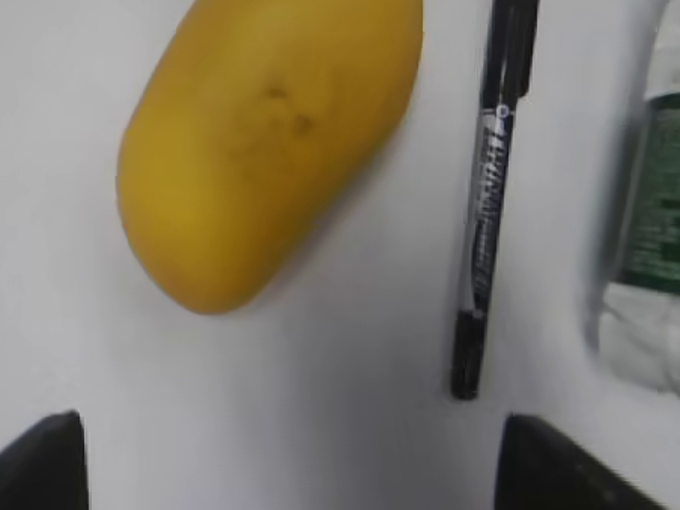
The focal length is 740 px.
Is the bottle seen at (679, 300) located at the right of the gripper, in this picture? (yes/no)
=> Yes.
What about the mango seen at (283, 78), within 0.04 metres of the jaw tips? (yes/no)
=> No.
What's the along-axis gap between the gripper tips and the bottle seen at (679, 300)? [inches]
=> 2.9 inches in the pointing direction.
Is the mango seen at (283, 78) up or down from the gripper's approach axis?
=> Shift up.
